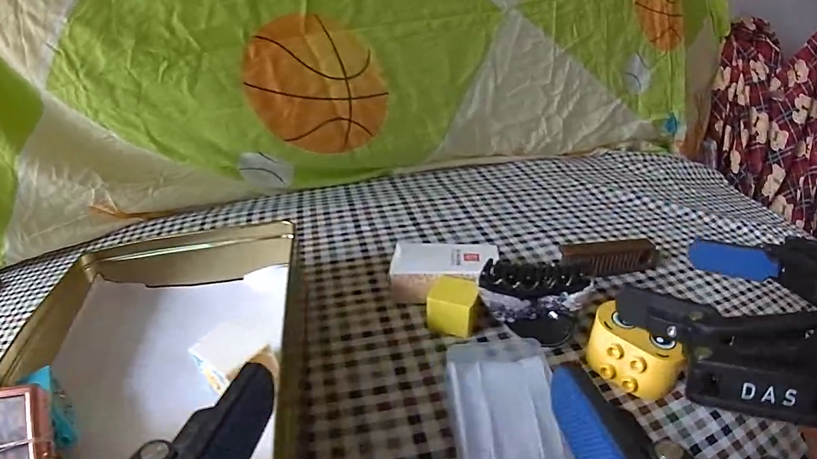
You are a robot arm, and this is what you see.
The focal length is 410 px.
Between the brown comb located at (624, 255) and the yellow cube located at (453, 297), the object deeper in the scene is the brown comb.
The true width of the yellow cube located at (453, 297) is 3.1 cm.
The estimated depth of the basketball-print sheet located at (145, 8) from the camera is 28.2 cm.
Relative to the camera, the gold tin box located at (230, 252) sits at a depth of 29.2 cm.
